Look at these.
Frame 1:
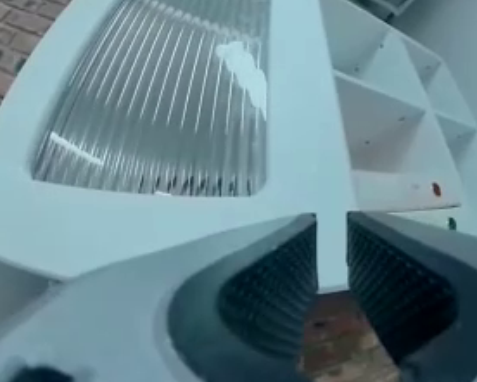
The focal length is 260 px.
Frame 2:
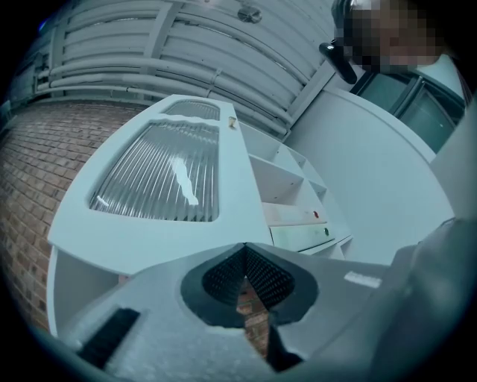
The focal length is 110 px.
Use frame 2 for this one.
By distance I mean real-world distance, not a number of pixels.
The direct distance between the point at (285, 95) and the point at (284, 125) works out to 48.4 cm.
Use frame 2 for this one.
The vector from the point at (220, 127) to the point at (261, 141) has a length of 48.3 cm.
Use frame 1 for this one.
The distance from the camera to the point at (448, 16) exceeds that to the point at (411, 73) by 30.2 cm.
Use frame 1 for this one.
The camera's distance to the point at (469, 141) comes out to 59.7 cm.
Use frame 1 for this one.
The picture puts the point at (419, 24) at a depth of 101.9 cm.
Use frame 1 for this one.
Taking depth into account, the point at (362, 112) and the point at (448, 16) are 109.4 cm apart.
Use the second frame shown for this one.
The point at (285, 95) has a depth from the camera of 120.6 cm.
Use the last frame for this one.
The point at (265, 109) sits 103.8 cm from the camera.
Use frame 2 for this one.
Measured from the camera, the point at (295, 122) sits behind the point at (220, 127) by 111.7 cm.
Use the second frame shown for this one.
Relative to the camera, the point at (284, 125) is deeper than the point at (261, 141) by 57.6 cm.
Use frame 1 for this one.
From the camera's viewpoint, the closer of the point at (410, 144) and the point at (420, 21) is the point at (410, 144).
